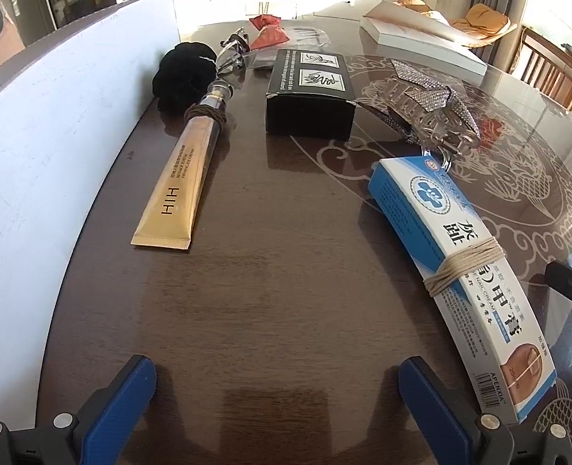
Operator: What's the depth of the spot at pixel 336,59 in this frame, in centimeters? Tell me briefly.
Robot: Seen from the camera, the spot at pixel 336,59 lies at a depth of 21.3cm.
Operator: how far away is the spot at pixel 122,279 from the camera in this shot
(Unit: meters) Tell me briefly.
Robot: The range from the camera to the spot at pixel 122,279 is 0.128m.
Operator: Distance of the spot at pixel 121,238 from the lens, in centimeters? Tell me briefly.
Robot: Measured from the camera, the spot at pixel 121,238 is 14.2cm away.
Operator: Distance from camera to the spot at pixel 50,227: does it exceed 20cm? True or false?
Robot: false
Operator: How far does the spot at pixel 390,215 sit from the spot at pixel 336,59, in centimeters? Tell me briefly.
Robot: The distance from the spot at pixel 336,59 to the spot at pixel 390,215 is 15.6cm.
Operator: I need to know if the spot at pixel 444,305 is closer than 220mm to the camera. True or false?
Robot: true
